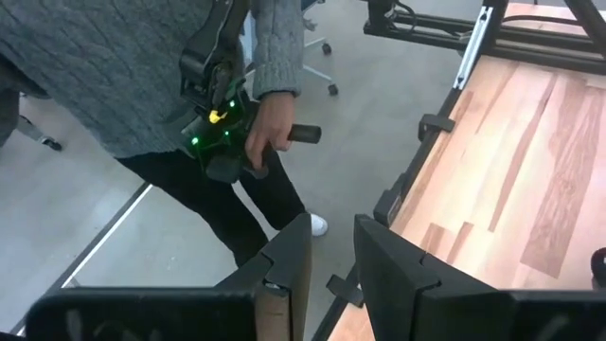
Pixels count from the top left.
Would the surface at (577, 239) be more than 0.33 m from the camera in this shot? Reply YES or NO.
YES
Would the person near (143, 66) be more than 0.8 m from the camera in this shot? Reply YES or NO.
NO
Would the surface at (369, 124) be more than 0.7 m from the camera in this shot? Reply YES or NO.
YES
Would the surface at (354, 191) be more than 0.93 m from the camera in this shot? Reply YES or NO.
YES
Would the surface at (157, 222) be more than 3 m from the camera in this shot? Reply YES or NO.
NO
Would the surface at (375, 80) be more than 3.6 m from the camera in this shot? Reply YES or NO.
NO
